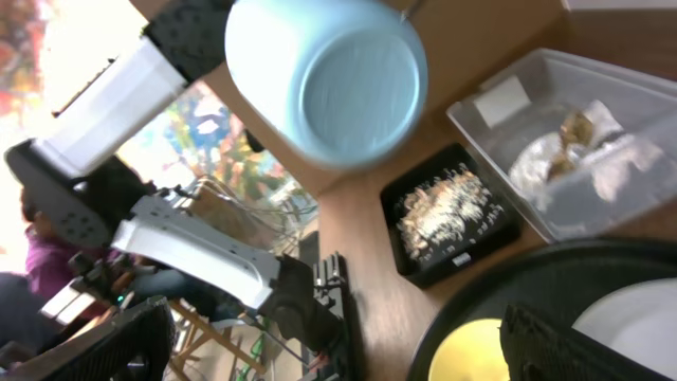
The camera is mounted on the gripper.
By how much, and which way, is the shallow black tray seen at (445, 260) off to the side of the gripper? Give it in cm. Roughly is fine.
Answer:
15 right
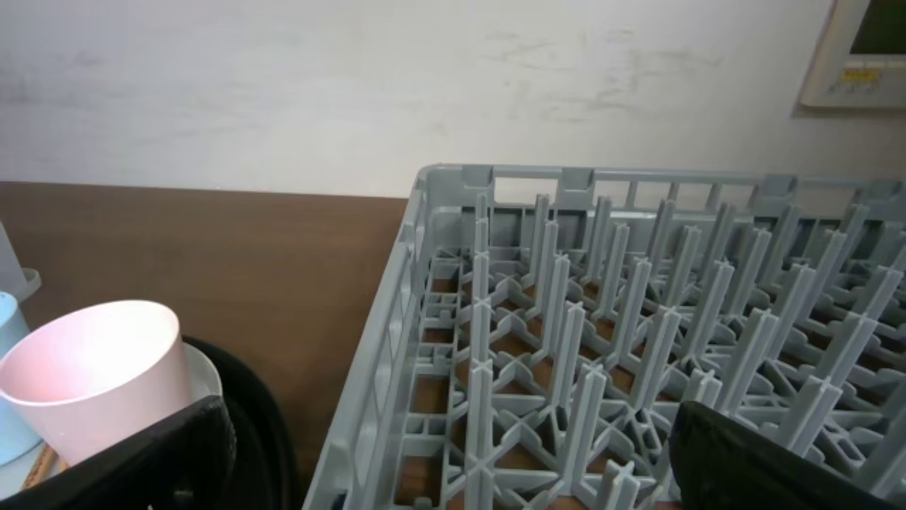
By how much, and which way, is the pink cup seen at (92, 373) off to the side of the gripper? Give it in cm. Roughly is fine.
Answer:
20 left
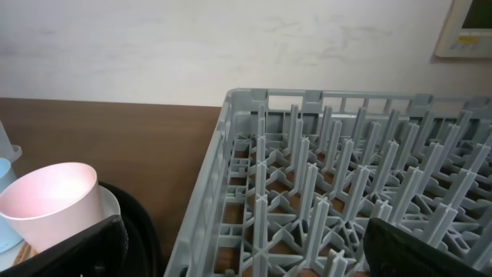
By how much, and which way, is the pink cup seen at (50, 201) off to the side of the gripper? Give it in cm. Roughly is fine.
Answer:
20 left
